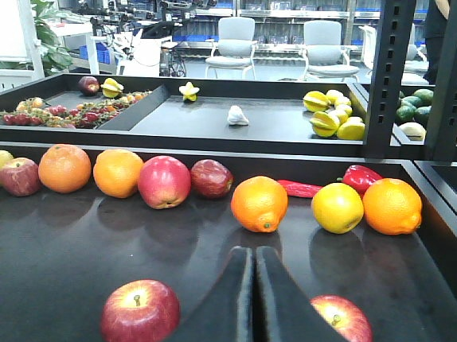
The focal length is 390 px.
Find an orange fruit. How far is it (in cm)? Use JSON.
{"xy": [259, 204], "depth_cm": 59.1}
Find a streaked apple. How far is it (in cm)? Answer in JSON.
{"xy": [20, 180], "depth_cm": 72.2}
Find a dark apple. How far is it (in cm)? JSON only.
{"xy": [140, 316], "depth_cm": 38.2}
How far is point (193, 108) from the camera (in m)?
1.295
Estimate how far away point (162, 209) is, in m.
0.703
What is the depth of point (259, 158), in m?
0.777
